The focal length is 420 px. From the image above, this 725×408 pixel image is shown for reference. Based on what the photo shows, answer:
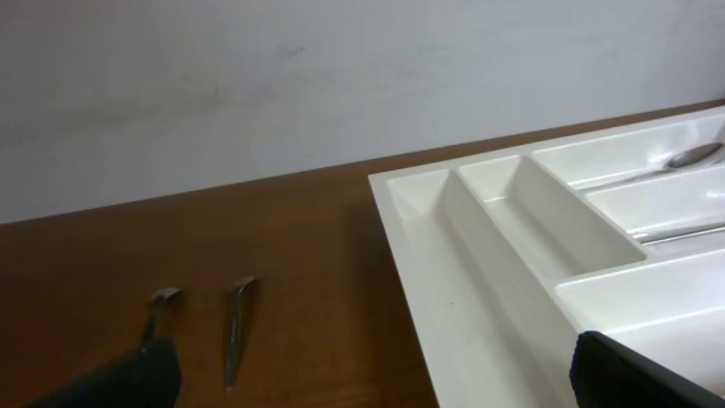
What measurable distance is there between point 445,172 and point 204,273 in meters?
0.271

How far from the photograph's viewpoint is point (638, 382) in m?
0.070

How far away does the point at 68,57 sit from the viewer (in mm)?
521

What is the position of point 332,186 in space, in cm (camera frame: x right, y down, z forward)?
(-3.8, -2.3, 55.1)

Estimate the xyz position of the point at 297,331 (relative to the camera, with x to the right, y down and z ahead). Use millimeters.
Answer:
(-52, 103, 336)

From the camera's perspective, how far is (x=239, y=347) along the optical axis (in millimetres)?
331

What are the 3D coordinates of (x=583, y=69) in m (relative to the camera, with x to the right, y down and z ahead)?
(0.317, -0.192, 0.584)

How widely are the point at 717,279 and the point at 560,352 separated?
0.132 metres

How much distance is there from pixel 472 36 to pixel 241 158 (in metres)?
0.357

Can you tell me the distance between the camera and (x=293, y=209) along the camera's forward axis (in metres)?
0.515

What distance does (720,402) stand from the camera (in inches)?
2.35

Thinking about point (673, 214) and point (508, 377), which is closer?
point (508, 377)

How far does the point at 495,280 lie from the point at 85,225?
539 millimetres

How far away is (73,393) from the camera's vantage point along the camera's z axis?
0.068 metres

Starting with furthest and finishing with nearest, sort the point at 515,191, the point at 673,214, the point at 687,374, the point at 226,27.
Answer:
the point at 226,27 > the point at 515,191 > the point at 673,214 > the point at 687,374

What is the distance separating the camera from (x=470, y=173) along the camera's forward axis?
450 mm

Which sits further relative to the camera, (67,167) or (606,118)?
(606,118)

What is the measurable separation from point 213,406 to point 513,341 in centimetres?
21.5

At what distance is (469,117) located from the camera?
0.600 metres

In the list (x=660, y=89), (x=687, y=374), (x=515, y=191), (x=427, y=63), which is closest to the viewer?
(x=687, y=374)

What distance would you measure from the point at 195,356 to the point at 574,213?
337 millimetres

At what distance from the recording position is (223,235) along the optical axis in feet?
1.603

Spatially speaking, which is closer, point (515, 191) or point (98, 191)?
point (515, 191)
